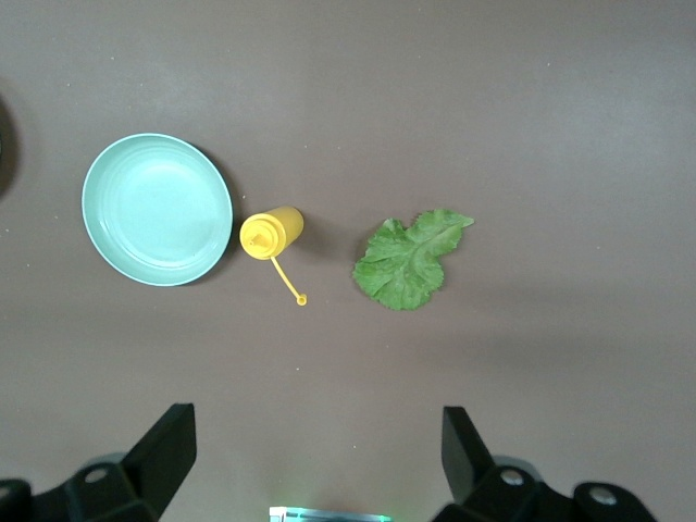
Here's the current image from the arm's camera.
<question>Poking the yellow squeeze bottle located at (266, 233) so it drifts toward the green lettuce leaf: left or right side, as the camera sees it?</question>
<answer>left</answer>
<question>Scanning the photo from the right edge inward, does the yellow squeeze bottle located at (266, 233) show up earlier than the green lettuce leaf?</question>
<answer>no</answer>
